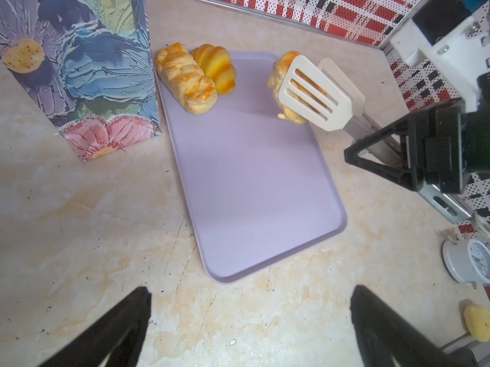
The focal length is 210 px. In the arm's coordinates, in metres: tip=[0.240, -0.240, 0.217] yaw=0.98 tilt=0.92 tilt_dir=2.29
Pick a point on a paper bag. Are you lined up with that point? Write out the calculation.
Paper bag: pixel (79, 63)
Where the gripper would land if it went straight down: (198, 285)
Gap right in the image ≈ -0.128 m
Gap up in the image ≈ 0.161 m
Image right, in the arm's axes = (cos(yaw), sin(yaw)) = (cos(0.98), sin(0.98)) = (0.557, 0.830)
Image up, in the arm's axes = (-sin(yaw), cos(yaw)) = (-0.830, 0.557)
Move = gap right × image right + gap up × image up = -0.128 × (0.557, 0.830) + 0.161 × (-0.830, 0.557) = (-0.205, -0.017) m
New position = tip + move = (0.240, -0.240) + (-0.205, -0.017) = (0.035, -0.257) m
Length of the move = √((-0.205)² + (-0.017)²) = 0.206 m
Lined up (within 0.02 m)? 0.206 ≥ 0.02, so no
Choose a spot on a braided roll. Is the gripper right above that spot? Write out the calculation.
Braided roll: pixel (185, 83)
Where the gripper would land if it went straight down: (198, 285)
Gap right in the image ≈ -0.051 m
Gap up in the image ≈ 0.263 m
Image right, in the arm's axes = (cos(yaw), sin(yaw)) = (cos(0.98), sin(0.98)) = (0.557, 0.830)
Image up, in the arm's axes = (-sin(yaw), cos(yaw)) = (-0.830, 0.557)
Move = gap right × image right + gap up × image up = -0.051 × (0.557, 0.830) + 0.263 × (-0.830, 0.557) = (-0.247, 0.104) m
New position = tip + move = (0.240, -0.240) + (-0.247, 0.104) = (-0.007, -0.136) m
Length of the move = √((-0.247)² + 0.104²) = 0.268 m
Lined up (within 0.02 m)? 0.268 ≥ 0.02, so no
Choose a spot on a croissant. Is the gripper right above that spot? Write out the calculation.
Croissant: pixel (216, 68)
Where the gripper would land if it went straight down: (198, 285)
Gap right in the image ≈ -0.006 m (measured parallel to the ground, though from here the point appears right of the landing spot)
Gap up in the image ≈ 0.311 m
Image right, in the arm's axes = (cos(yaw), sin(yaw)) = (cos(0.98), sin(0.98)) = (0.557, 0.830)
Image up, in the arm's axes = (-sin(yaw), cos(yaw)) = (-0.830, 0.557)
Move = gap right × image right + gap up × image up = -0.006 × (0.557, 0.830) + 0.311 × (-0.830, 0.557) = (-0.261, 0.168) m
New position = tip + move = (0.240, -0.240) + (-0.261, 0.168) = (-0.021, -0.072) m
Length of the move = √((-0.261)² + 0.168²) = 0.310 m
Lined up (within 0.02 m)? 0.310 ≥ 0.02, so no
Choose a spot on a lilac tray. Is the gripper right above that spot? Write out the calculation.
Lilac tray: pixel (254, 190)
Where the gripper would land if it went straight down: (198, 285)
Gap right in the image ≈ 0.077 m
Gap up in the image ≈ 0.133 m
Image right, in the arm's axes = (cos(yaw), sin(yaw)) = (cos(0.98), sin(0.98)) = (0.557, 0.830)
Image up, in the arm's axes = (-sin(yaw), cos(yaw)) = (-0.830, 0.557)
Move = gap right × image right + gap up × image up = 0.077 × (0.557, 0.830) + 0.133 × (-0.830, 0.557) = (-0.068, 0.138) m
New position = tip + move = (0.240, -0.240) + (-0.068, 0.138) = (0.172, -0.102) m
Length of the move = √((-0.068)² + 0.138²) = 0.154 m
Lined up (within 0.02 m)? 0.154 ≥ 0.02, so no
